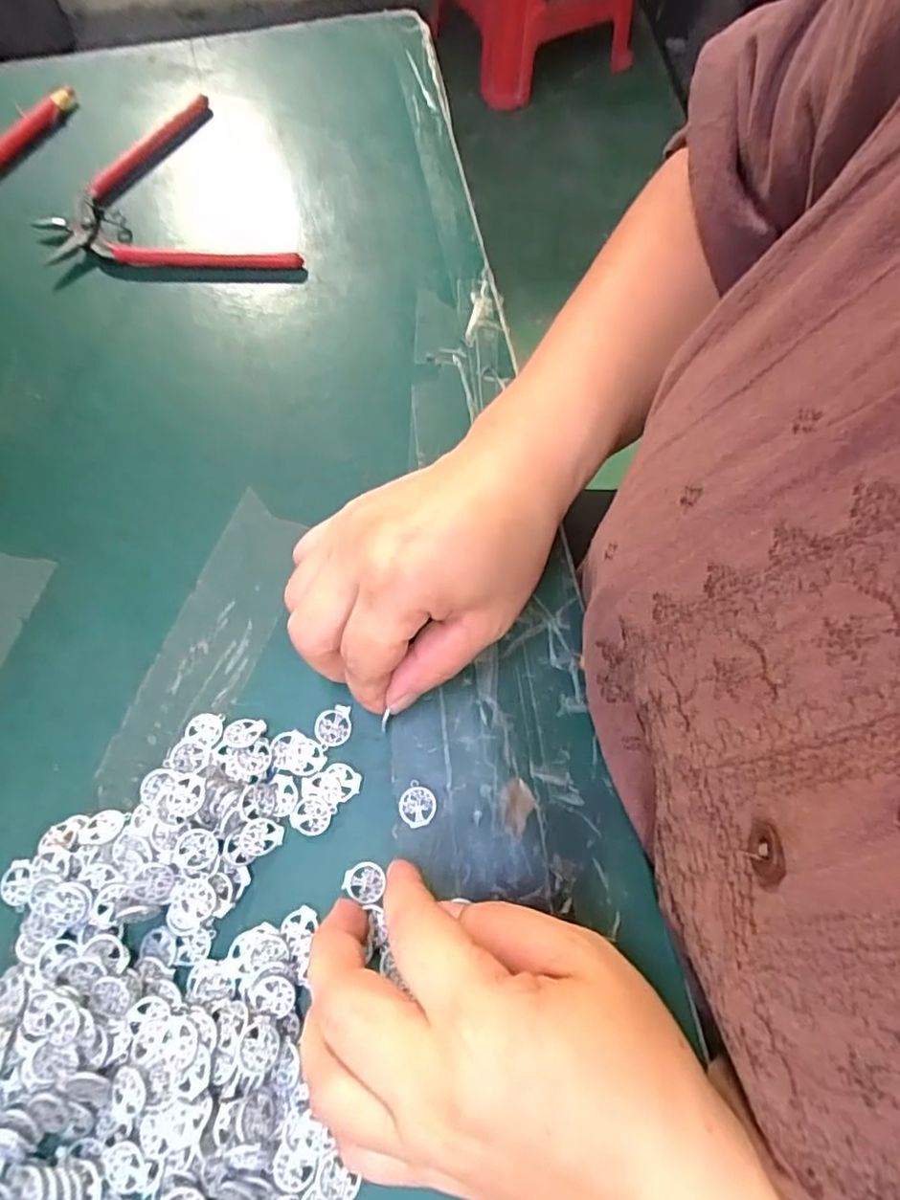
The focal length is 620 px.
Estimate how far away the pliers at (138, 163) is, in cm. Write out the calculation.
Edge pixels: (49, 259), (304, 259)
Real span across the line of sight ≈ 14.8 cm
Span in the image = 304 − 49 = 255 px
Distance from the camera = focal length × real span ÷ span in the image = 620 × 14.8 ÷ 255 = 36.0 cm
